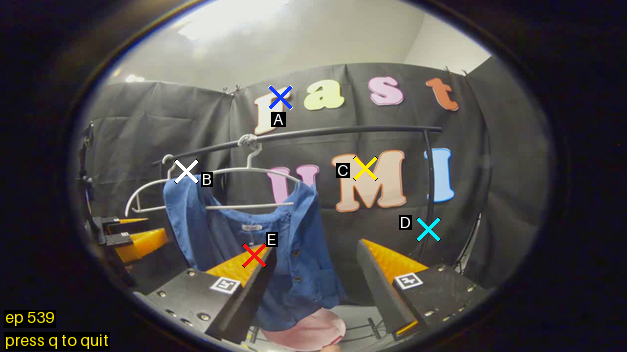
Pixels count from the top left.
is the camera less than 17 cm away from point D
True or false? False
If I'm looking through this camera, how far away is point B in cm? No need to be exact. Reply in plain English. It's 68 cm away.
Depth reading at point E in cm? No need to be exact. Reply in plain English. The depth is 11 cm.
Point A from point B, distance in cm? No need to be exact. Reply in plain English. roughly 77 cm
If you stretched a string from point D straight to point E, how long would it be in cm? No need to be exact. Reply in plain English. About 45 cm, straight-line.
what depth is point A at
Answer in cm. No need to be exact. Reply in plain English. 89 cm from the camera.
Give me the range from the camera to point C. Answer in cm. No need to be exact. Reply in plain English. Somewhere near 73 cm.
